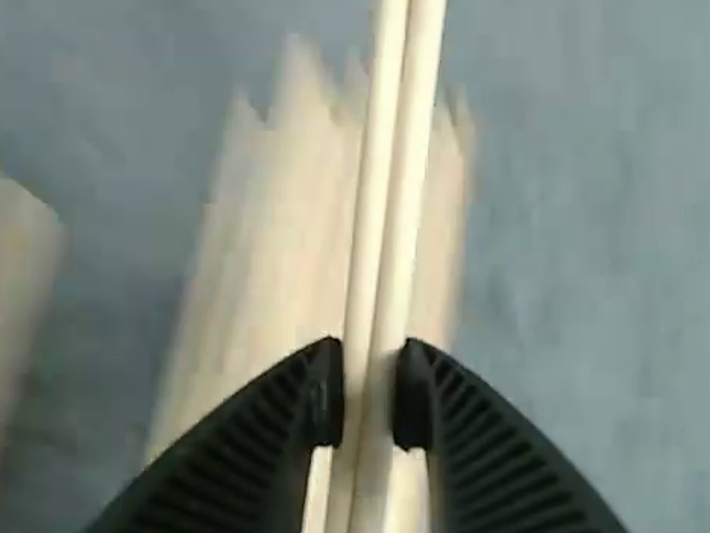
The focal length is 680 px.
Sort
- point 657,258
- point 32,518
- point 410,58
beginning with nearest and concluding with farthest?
point 410,58, point 32,518, point 657,258

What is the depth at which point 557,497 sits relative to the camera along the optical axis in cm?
8.8

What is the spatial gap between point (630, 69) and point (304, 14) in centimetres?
14.4

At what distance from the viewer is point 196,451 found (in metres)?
0.096

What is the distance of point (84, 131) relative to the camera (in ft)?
0.908

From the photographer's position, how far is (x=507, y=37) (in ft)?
0.956

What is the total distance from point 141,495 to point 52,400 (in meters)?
0.171

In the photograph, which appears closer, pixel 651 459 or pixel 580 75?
pixel 651 459

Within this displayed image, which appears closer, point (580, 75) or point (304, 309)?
point (304, 309)

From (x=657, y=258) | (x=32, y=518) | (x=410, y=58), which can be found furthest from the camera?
(x=657, y=258)

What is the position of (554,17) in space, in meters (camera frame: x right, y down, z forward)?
(0.089, -0.111, 0.295)

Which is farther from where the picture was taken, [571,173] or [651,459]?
[571,173]

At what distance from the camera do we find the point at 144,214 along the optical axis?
0.869 feet

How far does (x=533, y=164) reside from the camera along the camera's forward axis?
272mm

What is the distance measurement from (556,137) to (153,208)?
0.162 meters

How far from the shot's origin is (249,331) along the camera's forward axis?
247mm

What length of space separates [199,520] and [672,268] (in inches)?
8.81

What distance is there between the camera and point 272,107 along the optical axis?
0.280 meters

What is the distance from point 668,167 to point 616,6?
0.269ft

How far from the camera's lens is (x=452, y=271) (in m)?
0.256

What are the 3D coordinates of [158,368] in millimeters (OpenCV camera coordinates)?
(-67, 35, 245)

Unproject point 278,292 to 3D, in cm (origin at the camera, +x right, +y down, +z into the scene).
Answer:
(-2.8, 0.9, 25.2)
